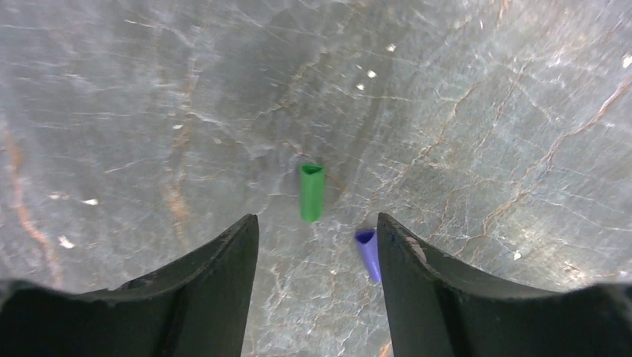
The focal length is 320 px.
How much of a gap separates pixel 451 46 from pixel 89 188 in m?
0.213

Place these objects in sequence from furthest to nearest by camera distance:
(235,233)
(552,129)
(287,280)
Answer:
(287,280) → (552,129) → (235,233)

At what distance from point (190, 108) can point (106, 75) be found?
44 millimetres

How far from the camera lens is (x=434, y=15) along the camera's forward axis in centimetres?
13.1

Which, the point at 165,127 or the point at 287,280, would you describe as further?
the point at 287,280

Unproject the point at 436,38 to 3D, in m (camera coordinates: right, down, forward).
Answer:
(0.049, -0.060, 0.135)

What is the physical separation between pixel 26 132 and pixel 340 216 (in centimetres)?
18.3

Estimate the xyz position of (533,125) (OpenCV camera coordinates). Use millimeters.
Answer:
(98, -25, 147)

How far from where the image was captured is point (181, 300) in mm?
67

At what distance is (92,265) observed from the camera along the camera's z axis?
22.6cm

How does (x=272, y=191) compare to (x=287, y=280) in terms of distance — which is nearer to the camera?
(x=272, y=191)

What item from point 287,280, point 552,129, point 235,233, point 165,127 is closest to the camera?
point 235,233

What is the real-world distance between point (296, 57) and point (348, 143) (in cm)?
4.7

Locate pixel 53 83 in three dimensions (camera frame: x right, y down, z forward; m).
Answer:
(-0.138, -0.049, 0.164)

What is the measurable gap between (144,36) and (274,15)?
0.063 m

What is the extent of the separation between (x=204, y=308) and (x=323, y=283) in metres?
0.137

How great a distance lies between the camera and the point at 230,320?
103 mm

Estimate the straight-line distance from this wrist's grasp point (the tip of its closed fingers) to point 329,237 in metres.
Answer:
0.045

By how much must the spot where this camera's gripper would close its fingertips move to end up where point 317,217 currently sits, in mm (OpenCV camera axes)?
(0, 3, 30)

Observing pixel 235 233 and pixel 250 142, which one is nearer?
pixel 235 233

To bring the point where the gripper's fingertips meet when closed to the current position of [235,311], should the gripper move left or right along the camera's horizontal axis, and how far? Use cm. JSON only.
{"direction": "left", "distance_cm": 2.7}

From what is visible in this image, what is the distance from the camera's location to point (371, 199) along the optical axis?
0.175 m

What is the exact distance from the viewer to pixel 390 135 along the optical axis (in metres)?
0.157

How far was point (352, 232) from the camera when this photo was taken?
0.187 m

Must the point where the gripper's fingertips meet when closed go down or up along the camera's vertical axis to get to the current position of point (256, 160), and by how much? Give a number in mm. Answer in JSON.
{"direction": "up", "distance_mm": 29}

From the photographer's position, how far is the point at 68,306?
0.041 m

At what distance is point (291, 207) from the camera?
0.184m
